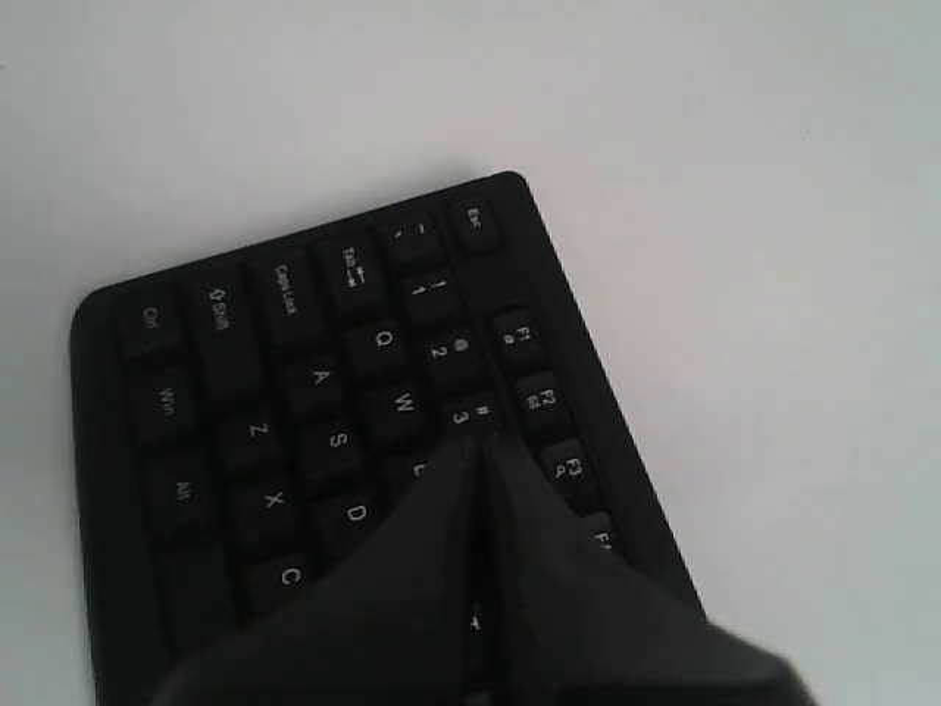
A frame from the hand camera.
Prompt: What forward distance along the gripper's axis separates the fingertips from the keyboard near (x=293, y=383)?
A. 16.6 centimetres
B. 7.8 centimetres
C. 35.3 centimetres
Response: B. 7.8 centimetres

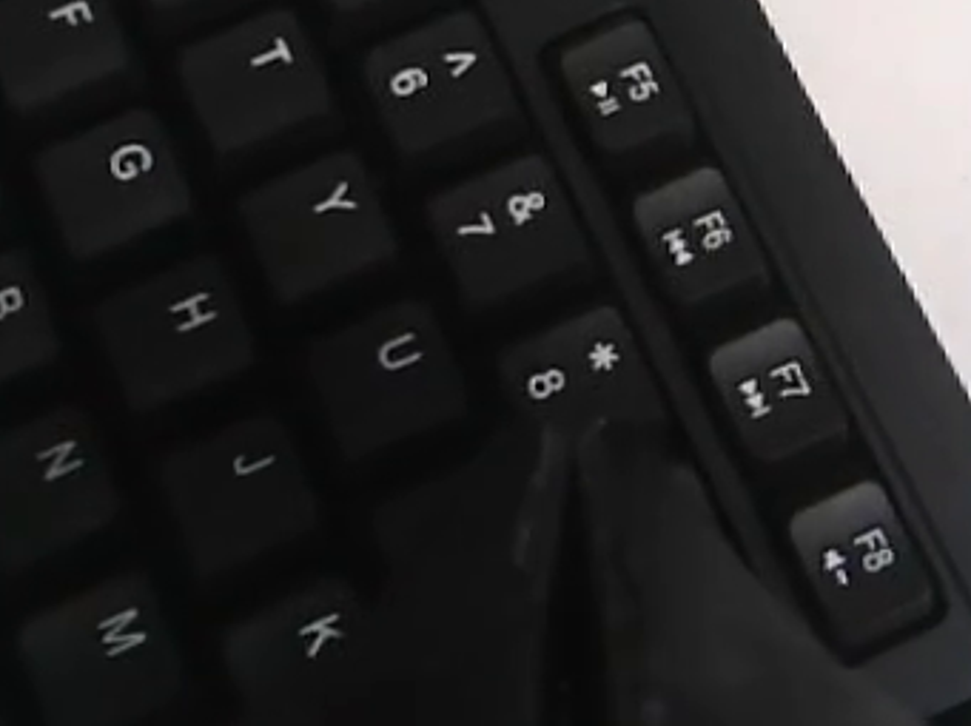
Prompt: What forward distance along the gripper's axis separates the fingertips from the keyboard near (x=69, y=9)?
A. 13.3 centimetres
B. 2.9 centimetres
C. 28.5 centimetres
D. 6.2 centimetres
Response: D. 6.2 centimetres

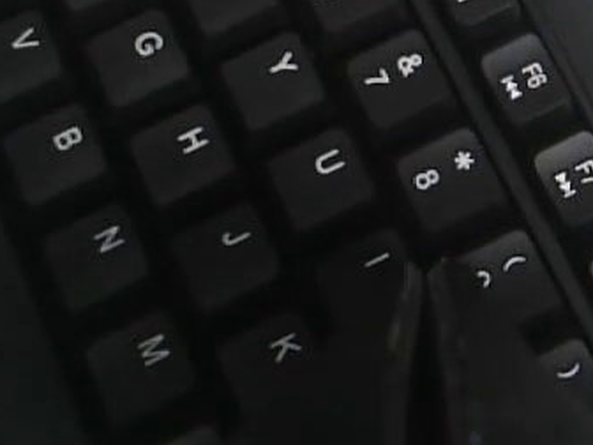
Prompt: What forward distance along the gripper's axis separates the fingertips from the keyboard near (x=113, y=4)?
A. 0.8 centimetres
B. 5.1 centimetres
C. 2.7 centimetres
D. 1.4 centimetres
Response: B. 5.1 centimetres

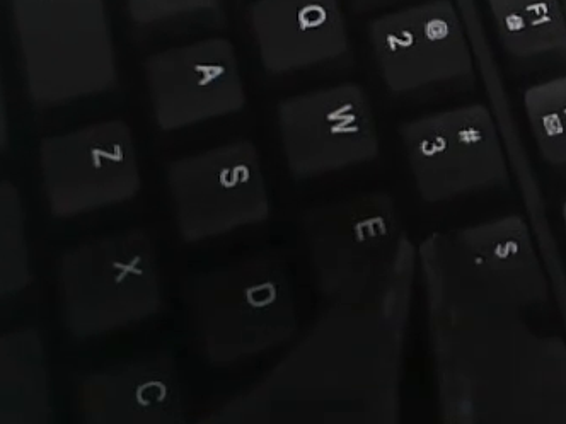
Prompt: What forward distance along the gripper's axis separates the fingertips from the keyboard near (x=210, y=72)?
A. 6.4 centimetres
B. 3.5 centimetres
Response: B. 3.5 centimetres

